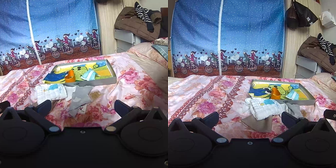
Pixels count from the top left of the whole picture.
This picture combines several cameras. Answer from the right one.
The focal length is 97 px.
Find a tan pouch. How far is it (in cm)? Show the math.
Position in the image: (259, 123)
Edge pixels: (242, 122), (272, 124)
Apparent span = √((272 − 242)² + (124 − 122)²) = 30 px
Physical span ≈ 10.9 cm
Distance = focal length × physical span ÷ apparent span = 97 × 10.9 ÷ 30 = 35.2 cm
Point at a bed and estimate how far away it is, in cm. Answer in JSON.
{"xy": [184, 93], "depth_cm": 48.9}
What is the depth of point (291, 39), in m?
1.137
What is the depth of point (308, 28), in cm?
104.3
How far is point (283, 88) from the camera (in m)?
0.633
